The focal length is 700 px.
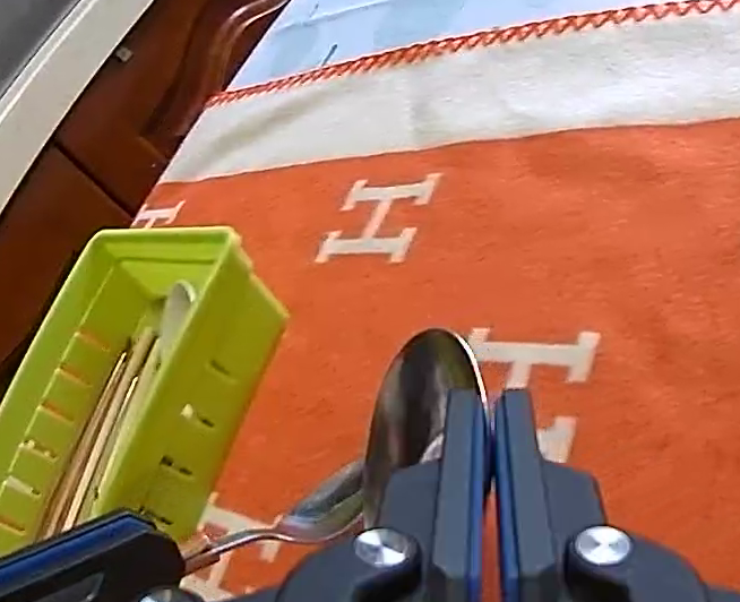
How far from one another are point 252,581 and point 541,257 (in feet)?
0.490

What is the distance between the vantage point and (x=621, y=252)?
0.690 feet

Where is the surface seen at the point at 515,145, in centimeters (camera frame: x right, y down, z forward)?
(5.7, -6.1, 26.5)

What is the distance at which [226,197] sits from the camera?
0.366 m

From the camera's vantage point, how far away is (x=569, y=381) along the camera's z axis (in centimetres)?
19.8

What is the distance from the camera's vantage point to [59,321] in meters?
0.314

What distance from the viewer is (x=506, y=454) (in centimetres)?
10.5

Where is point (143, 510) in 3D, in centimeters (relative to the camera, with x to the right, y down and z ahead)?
(-8.2, 7.5, 22.9)

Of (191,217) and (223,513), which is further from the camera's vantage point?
(191,217)

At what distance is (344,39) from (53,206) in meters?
0.240

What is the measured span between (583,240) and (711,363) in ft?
0.215

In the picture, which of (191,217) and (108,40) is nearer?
(191,217)

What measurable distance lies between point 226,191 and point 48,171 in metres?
0.180

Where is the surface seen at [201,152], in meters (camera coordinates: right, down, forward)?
(-0.106, -0.089, 0.413)

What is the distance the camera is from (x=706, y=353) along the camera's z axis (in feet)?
0.580

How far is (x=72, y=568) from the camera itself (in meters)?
0.140

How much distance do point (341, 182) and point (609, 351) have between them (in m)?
0.163

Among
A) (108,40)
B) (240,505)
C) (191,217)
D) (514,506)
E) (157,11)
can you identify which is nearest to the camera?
(514,506)

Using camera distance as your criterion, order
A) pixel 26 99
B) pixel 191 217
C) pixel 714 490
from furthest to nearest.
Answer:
pixel 26 99, pixel 191 217, pixel 714 490

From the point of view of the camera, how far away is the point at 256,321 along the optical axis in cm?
27.1

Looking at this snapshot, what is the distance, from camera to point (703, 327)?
181 mm

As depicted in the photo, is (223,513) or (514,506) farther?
(223,513)

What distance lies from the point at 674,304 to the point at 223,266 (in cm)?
15.6
